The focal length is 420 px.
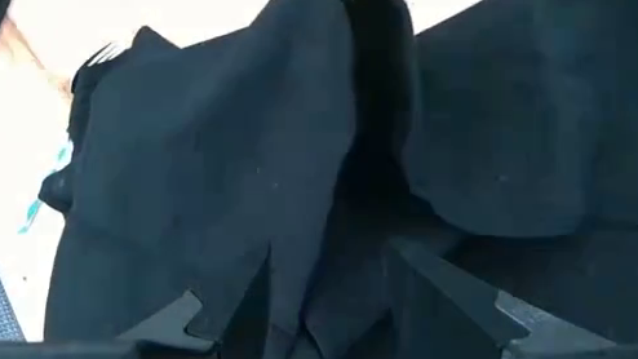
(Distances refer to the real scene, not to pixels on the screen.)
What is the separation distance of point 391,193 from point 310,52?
0.167 feet

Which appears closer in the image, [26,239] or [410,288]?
[410,288]

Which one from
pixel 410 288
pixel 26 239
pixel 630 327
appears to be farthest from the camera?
pixel 26 239

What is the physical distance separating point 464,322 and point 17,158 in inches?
16.42

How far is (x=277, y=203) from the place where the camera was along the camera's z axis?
135 millimetres

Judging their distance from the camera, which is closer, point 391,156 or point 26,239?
point 391,156

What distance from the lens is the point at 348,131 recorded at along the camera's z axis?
0.399ft

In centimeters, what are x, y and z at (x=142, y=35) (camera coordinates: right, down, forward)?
(-11.9, -9.8, 27.4)

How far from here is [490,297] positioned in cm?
7.4

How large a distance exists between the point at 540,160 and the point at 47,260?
1.080 feet

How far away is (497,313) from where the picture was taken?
0.222ft

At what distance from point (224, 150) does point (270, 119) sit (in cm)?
2.1

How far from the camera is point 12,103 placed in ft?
1.258

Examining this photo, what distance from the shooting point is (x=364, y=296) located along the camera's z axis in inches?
5.13

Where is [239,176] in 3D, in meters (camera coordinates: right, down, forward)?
(-0.028, -0.001, 0.144)

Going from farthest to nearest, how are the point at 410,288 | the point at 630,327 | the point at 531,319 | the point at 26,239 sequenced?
1. the point at 26,239
2. the point at 630,327
3. the point at 410,288
4. the point at 531,319

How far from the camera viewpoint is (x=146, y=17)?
28.7 cm

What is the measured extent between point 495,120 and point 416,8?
0.076 m

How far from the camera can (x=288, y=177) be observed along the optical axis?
5.24 inches

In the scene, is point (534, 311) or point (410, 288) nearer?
point (534, 311)

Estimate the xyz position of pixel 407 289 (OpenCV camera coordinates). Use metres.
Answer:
(0.019, 0.024, 0.091)

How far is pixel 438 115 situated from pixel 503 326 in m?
0.083

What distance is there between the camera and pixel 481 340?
6.5 centimetres
